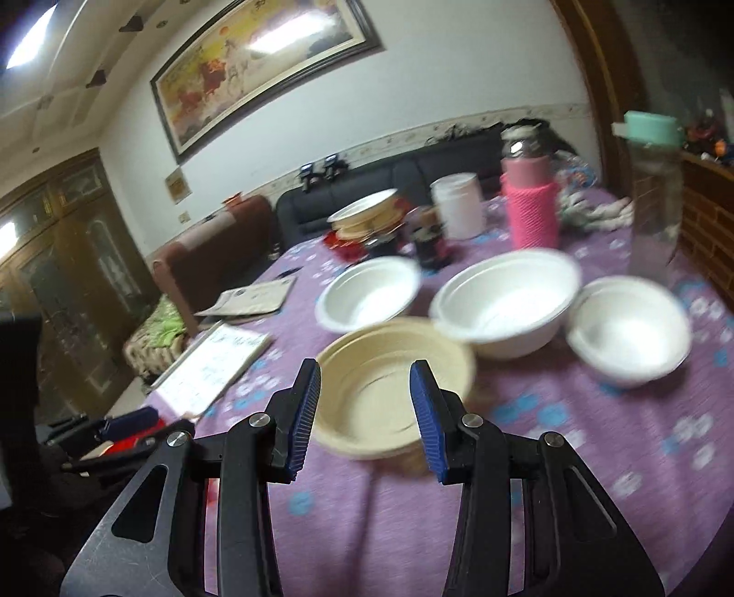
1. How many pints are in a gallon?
Eight pints
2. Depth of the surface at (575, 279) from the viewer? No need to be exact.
8 in
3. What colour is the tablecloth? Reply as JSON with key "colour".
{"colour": "purple"}
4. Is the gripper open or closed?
The gripper is open.
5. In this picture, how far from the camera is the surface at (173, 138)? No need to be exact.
68 in
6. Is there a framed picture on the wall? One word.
Yes
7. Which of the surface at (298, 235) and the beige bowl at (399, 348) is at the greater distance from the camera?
the surface at (298, 235)
